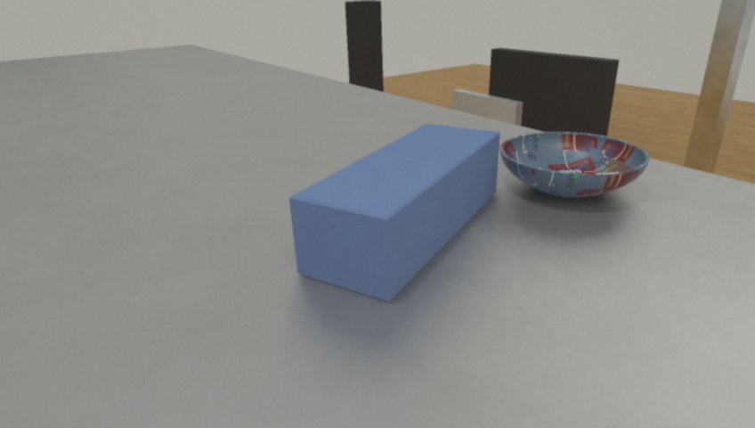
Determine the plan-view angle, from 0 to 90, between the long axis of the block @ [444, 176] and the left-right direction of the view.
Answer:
59 degrees
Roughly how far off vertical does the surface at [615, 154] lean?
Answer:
36 degrees
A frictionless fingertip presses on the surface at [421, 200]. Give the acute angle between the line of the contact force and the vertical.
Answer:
89 degrees
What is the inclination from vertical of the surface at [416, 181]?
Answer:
90 degrees
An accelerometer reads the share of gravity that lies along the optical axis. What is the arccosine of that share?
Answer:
66 degrees
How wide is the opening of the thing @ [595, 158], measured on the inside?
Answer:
9 cm
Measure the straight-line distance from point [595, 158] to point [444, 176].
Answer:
17 cm
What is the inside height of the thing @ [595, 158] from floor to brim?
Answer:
2 cm
